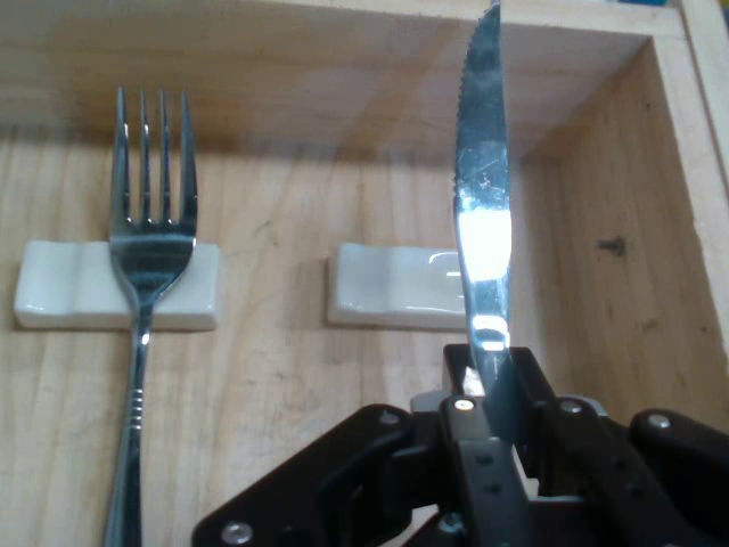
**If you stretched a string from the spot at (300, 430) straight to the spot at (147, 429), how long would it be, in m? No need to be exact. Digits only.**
0.06

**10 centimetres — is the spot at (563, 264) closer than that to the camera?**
No.

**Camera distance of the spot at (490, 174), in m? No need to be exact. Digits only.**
0.18

